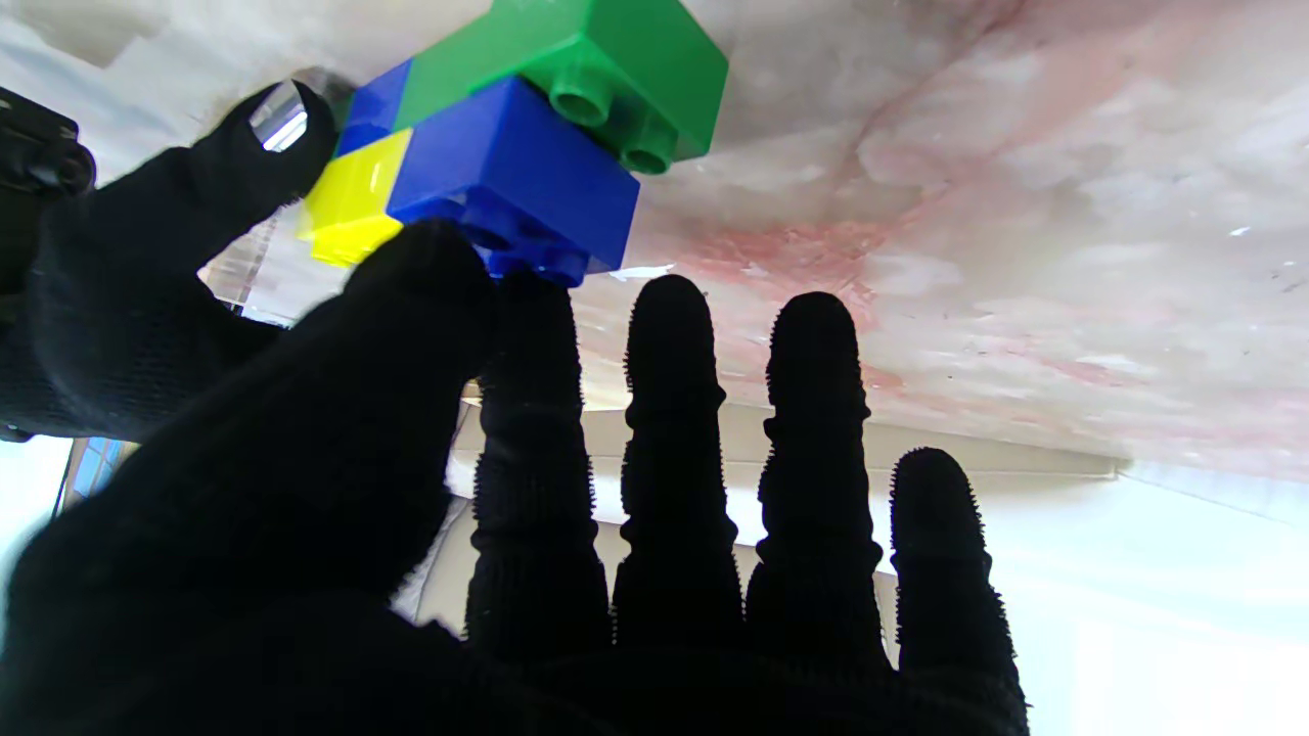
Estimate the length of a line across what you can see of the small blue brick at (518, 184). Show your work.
True size ≈ 4.6 cm
Endpoints: (417, 125), (625, 247)
Apparent size = sqrt((625 - 417)^2 + (247 - 125)^2) = 241 px
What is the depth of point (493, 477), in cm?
11.7
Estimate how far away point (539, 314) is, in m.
0.114
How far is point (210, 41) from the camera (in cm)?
13.4
